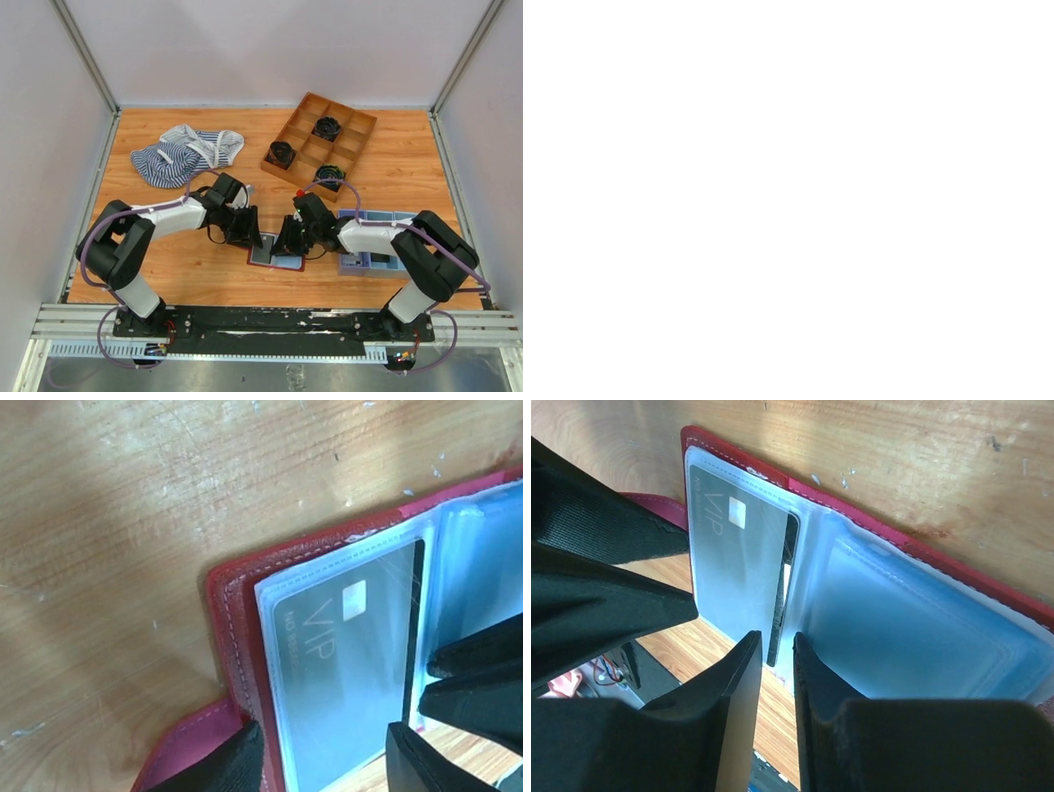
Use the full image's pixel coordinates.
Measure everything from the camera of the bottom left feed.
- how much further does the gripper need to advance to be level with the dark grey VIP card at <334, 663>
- about 1.7 centimeters
